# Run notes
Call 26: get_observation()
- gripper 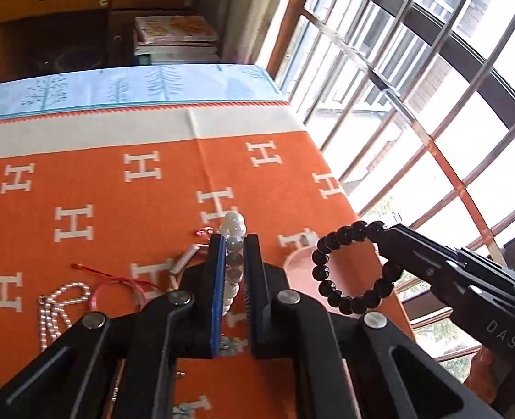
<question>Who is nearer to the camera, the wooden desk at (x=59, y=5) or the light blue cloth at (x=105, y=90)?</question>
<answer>The light blue cloth.</answer>
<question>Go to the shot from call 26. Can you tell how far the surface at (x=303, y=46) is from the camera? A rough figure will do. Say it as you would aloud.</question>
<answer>Eight hundred seven millimetres.</answer>
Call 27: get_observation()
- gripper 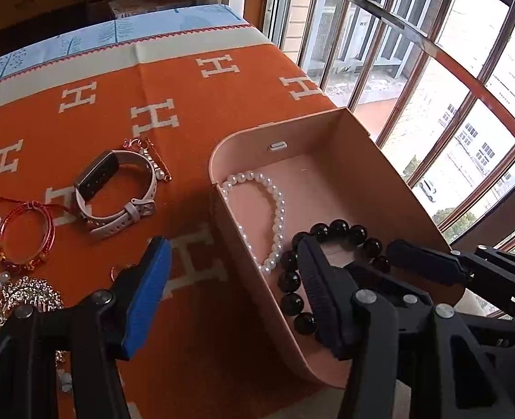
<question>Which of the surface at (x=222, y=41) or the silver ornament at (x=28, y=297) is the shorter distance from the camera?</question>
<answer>The silver ornament at (x=28, y=297).</answer>
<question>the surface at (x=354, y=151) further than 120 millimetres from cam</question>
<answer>Yes.</answer>
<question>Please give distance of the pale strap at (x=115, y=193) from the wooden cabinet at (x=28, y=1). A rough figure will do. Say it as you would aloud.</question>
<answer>One thousand forty-three millimetres.</answer>
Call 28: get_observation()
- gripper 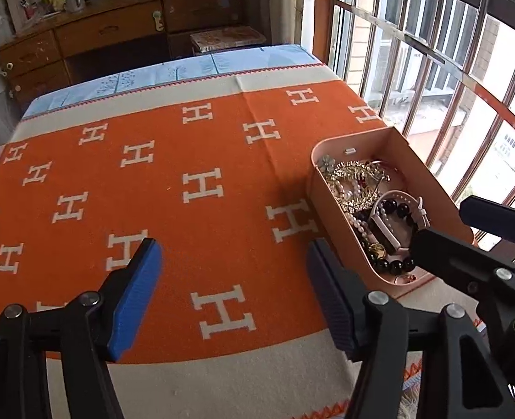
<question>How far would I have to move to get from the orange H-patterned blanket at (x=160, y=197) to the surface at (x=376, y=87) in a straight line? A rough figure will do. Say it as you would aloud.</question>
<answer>Eight hundred ninety-six millimetres.</answer>
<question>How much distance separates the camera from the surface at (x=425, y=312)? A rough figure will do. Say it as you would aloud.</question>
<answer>Seventy-six millimetres.</answer>
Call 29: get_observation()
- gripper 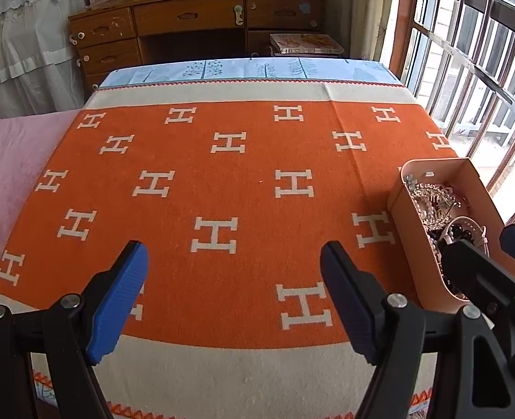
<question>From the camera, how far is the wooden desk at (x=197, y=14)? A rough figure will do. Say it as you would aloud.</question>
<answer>Nine hundred forty-eight millimetres.</answer>
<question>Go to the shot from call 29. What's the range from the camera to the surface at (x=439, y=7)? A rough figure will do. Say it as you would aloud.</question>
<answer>Five hundred seventy millimetres.</answer>
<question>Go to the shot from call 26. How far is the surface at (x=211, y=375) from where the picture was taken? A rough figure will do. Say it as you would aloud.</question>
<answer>Two hundred forty-one millimetres.</answer>
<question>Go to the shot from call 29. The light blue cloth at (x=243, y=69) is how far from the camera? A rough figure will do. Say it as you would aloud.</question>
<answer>Five hundred twenty-nine millimetres.</answer>
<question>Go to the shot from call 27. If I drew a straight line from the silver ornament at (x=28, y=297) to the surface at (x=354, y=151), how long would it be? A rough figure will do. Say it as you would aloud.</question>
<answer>Two hundred eighty-three millimetres.</answer>
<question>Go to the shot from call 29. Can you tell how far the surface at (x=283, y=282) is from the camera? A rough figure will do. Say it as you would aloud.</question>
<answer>Two hundred sixty-five millimetres.</answer>
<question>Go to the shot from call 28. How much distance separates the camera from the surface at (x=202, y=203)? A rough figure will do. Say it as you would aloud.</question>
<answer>Three hundred six millimetres.</answer>
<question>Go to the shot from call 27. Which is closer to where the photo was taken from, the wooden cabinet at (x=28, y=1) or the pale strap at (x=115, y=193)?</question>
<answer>The pale strap.</answer>
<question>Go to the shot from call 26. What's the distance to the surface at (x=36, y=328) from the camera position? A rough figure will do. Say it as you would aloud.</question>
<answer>One hundred ninety-nine millimetres.</answer>
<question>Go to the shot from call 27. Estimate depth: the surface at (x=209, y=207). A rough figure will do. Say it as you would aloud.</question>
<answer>Two hundred ten millimetres.</answer>
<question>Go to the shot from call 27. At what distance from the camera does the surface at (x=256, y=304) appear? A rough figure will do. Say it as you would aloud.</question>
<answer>One hundred seventy-three millimetres.</answer>
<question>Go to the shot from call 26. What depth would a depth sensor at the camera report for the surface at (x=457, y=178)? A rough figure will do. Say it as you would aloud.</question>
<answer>Four hundred sixty millimetres.</answer>
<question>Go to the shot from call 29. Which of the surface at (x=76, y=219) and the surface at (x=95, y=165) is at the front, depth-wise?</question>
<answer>The surface at (x=76, y=219).</answer>
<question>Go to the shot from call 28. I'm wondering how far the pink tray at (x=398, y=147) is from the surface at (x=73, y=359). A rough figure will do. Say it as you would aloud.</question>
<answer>Three hundred fifty-seven millimetres.</answer>
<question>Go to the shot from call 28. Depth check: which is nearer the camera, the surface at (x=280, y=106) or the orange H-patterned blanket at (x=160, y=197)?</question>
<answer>The orange H-patterned blanket at (x=160, y=197).</answer>
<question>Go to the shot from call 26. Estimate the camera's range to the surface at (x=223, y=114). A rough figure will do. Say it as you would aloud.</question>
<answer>Four hundred twenty-four millimetres.</answer>
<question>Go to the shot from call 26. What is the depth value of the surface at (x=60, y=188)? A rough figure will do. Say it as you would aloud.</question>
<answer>Two hundred eighty millimetres.</answer>
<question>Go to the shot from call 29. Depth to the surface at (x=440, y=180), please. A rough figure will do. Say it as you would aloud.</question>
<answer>Three hundred twenty-four millimetres.</answer>
